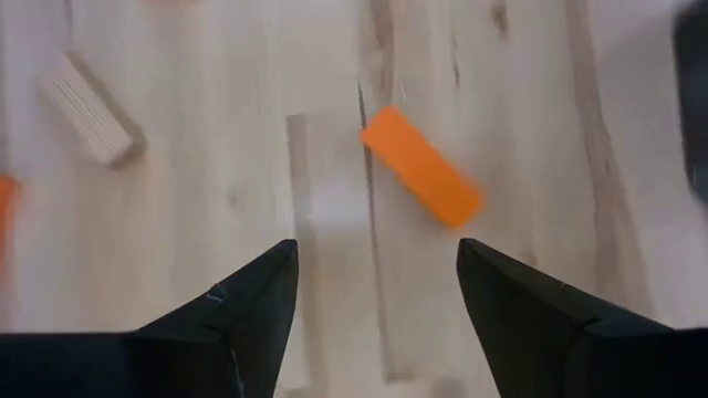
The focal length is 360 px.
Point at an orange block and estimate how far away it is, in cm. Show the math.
Position in the image: (448, 194)
Opposite edges: (374, 119), (471, 216)
Span in pixels = sqrt((471 - 374)^2 + (216 - 119)^2) = 137 px
Actual span: about 7.2 cm
Distance from the camera = focal length * actual span / span in pixels = 360 * 7.2 / 137 = 18.9 cm
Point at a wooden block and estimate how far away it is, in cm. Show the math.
Position in the image: (106, 139)
Opposite edges: (71, 124), (102, 101)
Span in pixels = sqrt((102 - 71)^2 + (124 - 101)^2) = 39 px
Actual span: about 2.4 cm
Distance from the camera = focal length * actual span / span in pixels = 360 * 2.4 / 39 = 22.2 cm
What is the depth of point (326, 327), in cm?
20.1
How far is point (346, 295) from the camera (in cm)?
20.1
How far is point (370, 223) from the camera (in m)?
0.202
